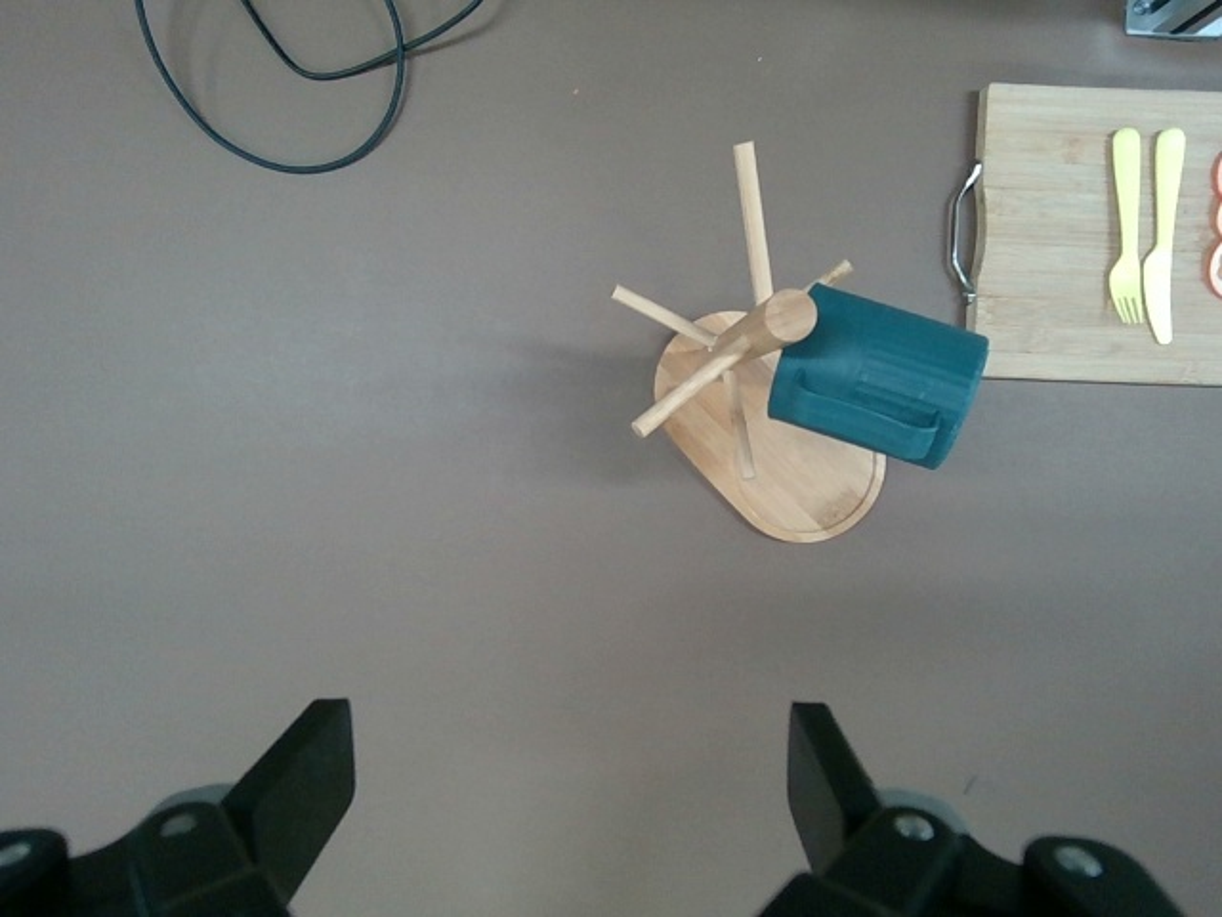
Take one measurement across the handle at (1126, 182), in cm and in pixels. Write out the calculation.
True size ≈ 9.9 cm
Endpoints: (1126, 128), (1126, 253)
Size in pixels = 253 - 128 = 125 px
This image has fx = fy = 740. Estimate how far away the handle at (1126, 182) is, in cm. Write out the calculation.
Depth = focal length * true size / size in pixels = 740 * 9.9 / 125 = 58.6 cm
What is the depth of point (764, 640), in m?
0.638
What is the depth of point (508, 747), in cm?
64.0
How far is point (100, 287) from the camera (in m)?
0.613
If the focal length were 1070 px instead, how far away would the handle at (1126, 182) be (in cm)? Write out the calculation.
Depth = focal length * true size / size in pixels = 1070 * 9.9 / 125 = 84.7 cm
